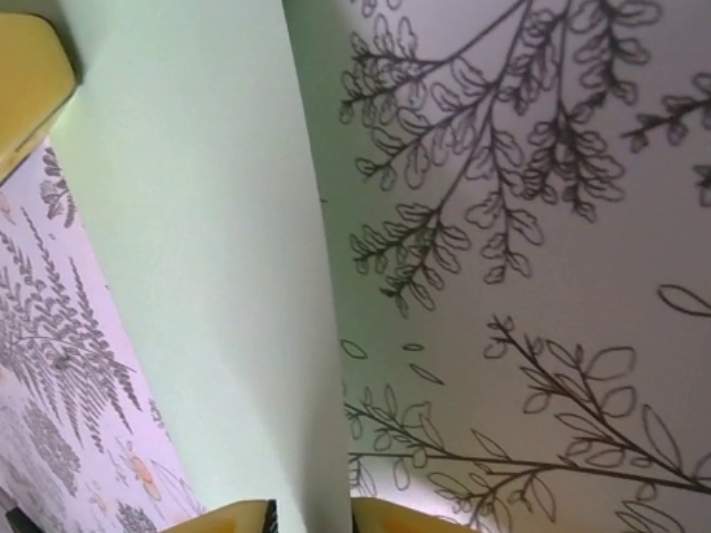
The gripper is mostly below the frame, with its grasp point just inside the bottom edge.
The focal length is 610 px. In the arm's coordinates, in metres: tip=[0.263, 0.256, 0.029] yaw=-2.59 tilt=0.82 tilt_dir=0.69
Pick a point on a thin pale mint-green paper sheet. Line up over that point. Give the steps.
Thin pale mint-green paper sheet: pixel (181, 144)
Going straight down, the gripper lands at: (386, 460)
Gap right in the picture ≈ -0.047 m
Gap up in the picture ≈ 0.046 m
Picture right, in the arm's axes = (cos(yaw), sin(yaw)) = (cos(-2.59), sin(-2.59)) = (-0.852, -0.524)
Picture up, in the arm's axes = (-sin(yaw), cos(yaw)) = (0.524, -0.852)
Move = gap right · picture right + gap up · picture up = -0.047 · (-0.852, -0.524) + 0.046 · (0.524, -0.852) = (0.064, -0.015) m
Goal = tip + move = (0.263, 0.256) + (0.064, -0.015) = (0.327, 0.241) m
Distance to move = √(0.064² + (-0.015)²) = 0.066 m
Lined up to begin with (within 0.02 m)? 0.066 ≥ 0.02, so no
